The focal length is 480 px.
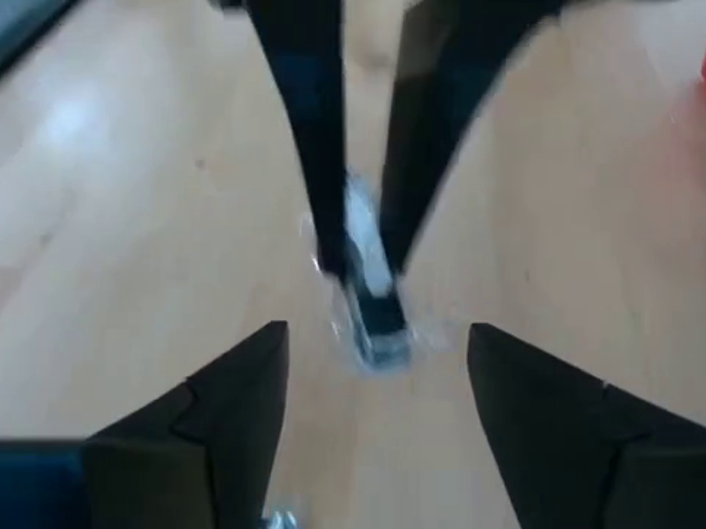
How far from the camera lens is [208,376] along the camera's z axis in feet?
0.245

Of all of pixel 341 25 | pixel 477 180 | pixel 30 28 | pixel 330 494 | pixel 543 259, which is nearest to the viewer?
pixel 341 25

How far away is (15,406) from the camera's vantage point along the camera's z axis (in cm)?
15.2

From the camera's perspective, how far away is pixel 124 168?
0.725ft

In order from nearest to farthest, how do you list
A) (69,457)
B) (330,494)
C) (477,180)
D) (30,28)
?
(69,457), (330,494), (477,180), (30,28)

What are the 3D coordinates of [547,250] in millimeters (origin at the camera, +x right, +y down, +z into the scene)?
(79, -6, 195)

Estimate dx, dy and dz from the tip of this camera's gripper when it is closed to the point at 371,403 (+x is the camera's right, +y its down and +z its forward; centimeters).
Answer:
(-0.1, 2.7, 4.6)

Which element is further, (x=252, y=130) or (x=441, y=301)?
(x=252, y=130)

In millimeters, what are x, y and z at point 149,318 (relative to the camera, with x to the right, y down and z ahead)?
(-75, 20, 173)

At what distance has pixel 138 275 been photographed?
0.185 metres

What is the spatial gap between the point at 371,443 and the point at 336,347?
0.114 ft

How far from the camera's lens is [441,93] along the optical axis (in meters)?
0.104

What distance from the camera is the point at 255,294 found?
18.0 centimetres

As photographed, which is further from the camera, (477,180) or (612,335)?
(477,180)

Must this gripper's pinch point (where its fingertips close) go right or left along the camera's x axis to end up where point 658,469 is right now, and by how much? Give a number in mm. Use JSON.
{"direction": "right", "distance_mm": 27}

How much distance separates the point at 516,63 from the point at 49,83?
26.7 cm

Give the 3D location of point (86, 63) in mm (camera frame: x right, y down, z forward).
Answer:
(-158, -119, 275)

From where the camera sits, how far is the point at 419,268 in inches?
7.41

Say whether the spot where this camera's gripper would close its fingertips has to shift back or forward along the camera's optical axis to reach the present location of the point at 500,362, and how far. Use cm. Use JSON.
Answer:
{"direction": "back", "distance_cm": 2.0}

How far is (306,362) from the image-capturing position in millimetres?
164

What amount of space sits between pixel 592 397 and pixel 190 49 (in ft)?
0.961

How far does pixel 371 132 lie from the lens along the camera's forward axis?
238 millimetres

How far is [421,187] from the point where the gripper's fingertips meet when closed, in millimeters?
38

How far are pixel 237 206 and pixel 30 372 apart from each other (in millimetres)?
99

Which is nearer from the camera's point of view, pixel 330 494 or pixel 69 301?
pixel 330 494

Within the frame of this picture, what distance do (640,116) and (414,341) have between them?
0.593 ft

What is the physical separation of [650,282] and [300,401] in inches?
5.51
